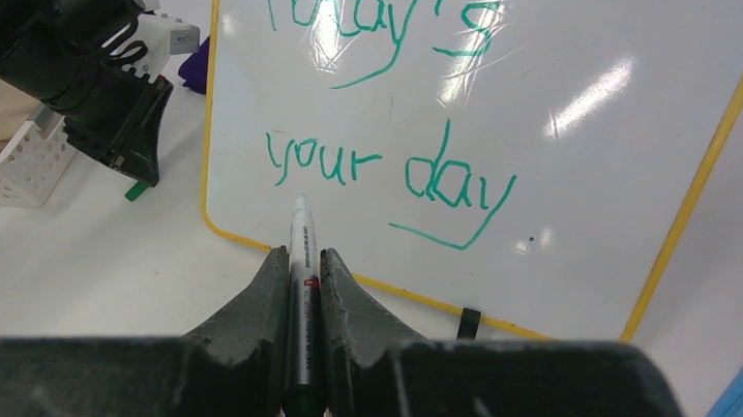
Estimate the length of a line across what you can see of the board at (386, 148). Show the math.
Real size ≈ 35.1 cm
Endpoints: (205, 148), (720, 148)
Apparent size = 720 − 205 = 515 px
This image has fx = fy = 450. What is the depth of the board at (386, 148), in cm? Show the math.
Distance from the camera = focal length × real size / apparent size = 450 × 35.1 / 515 = 30.7 cm
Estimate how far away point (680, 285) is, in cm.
35.9
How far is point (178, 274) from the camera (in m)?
0.423
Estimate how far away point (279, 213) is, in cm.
37.8
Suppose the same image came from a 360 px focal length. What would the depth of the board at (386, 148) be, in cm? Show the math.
Distance from the camera = focal length × real size / apparent size = 360 × 35.1 / 515 = 24.5 cm
